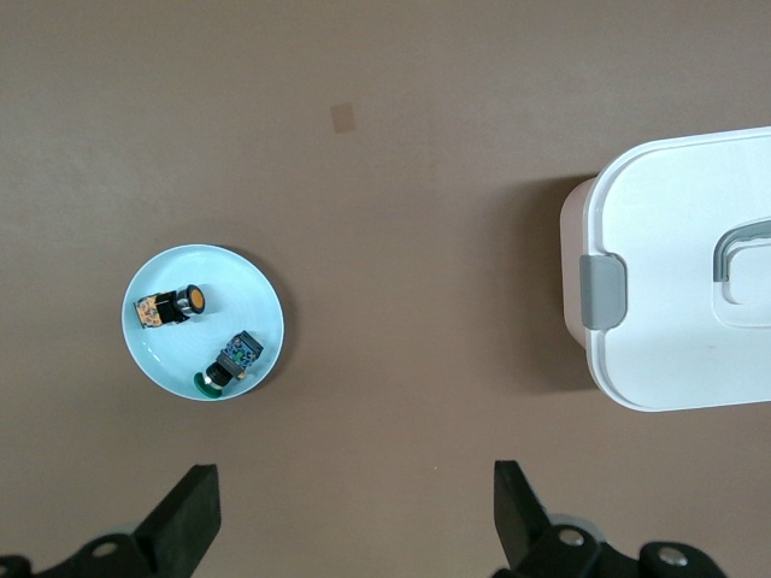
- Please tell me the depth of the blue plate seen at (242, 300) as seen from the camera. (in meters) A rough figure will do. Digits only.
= 0.55
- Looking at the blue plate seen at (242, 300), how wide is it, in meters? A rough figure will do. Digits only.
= 0.19
